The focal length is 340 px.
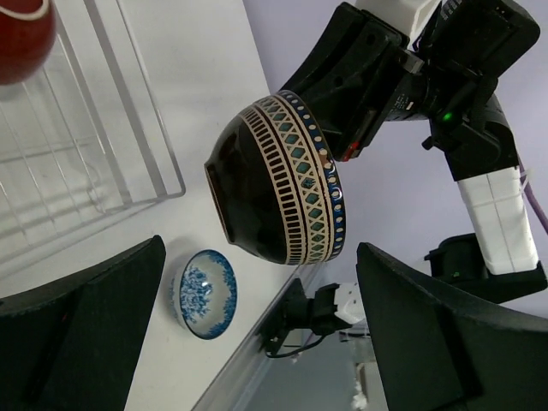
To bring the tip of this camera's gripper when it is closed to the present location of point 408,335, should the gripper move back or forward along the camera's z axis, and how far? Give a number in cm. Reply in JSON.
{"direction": "back", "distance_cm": 5.7}

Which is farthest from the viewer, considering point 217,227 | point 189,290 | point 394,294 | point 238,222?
point 217,227

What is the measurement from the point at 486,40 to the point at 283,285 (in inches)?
23.65

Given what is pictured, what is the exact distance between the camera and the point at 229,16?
2.390 feet

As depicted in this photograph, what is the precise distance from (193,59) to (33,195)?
375 mm

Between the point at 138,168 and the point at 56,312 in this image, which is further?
the point at 138,168

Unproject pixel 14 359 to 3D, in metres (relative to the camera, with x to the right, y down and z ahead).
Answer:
(-0.050, 0.029, 0.064)

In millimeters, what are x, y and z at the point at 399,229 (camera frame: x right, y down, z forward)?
(327, 55, 862)

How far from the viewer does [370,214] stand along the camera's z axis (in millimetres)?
880

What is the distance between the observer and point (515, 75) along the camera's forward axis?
25.67 inches

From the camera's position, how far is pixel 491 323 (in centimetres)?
6.3

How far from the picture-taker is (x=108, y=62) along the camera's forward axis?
435 millimetres

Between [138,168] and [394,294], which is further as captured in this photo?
[138,168]

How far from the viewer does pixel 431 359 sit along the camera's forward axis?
0.257 feet

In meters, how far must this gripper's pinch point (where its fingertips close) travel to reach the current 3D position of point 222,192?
0.055

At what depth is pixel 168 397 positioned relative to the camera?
1.427 feet

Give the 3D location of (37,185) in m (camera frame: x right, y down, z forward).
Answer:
(-0.238, -0.022, 0.335)

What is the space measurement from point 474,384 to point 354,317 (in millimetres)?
582

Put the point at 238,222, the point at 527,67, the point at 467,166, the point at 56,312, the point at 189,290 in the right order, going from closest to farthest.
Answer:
the point at 56,312 < the point at 238,222 < the point at 467,166 < the point at 189,290 < the point at 527,67

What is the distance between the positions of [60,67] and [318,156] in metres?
0.363

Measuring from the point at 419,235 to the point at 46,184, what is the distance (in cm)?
79.4

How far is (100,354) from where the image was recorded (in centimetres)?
9.6

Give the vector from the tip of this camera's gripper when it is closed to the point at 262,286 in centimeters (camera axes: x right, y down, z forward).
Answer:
(-1.5, 14.1, 52.6)

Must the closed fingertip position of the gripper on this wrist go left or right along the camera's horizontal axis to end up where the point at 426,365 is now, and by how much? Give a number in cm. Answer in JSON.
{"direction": "right", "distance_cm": 4.4}

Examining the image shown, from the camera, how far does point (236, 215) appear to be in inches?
7.44

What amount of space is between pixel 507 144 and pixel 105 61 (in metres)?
0.471

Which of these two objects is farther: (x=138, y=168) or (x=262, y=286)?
(x=262, y=286)
